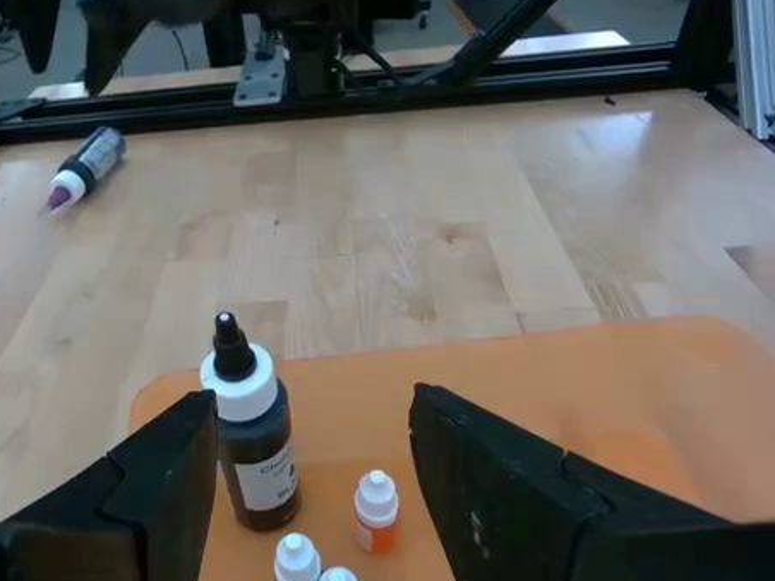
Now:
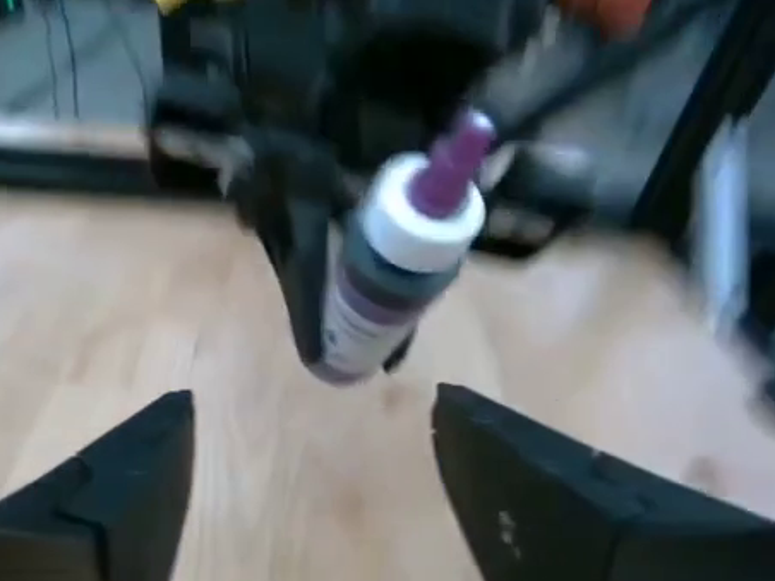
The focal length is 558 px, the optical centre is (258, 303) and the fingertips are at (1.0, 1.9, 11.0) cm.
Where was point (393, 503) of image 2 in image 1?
[460, 304]
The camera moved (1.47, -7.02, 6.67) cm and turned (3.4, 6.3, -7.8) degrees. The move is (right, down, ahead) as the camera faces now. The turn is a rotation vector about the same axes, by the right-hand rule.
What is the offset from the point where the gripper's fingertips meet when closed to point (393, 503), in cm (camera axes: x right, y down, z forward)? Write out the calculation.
Match in image 1: (460, 304)
Lens distortion: small
Corrected for the turn = (460, 304) rotated by (-3.4, -6.3, 7.8) degrees = (390, 359)
Disparity in y = 359 - 503 = -144 px
Pixels from centre = 359 - 303 = 56 px
Depth = (focal length * move down - pixels from centre * move ahead) / disparity = (558 * (-7.02) - 56 * 6.67) / (-144) = (-3917.16 - 373.52) / (-144) = -4290.68 / (-144) = 29.8 cm
Right of the camera = (x - centre x) * depth / focal length = (393 - 258) * 29.8 / 558 = 7.2 cm
Down from the camera = (y - centre y) * depth / focal length = (503 - 303) * 29.8 / 558 = 10.7 cm
Offset = (right, down, depth) - fingertips = (7.2, 10.7, 29.8) - (1.0, 1.9, 11.0) = (6.2, 8.8, 18.8) cm
Between the fingers? no
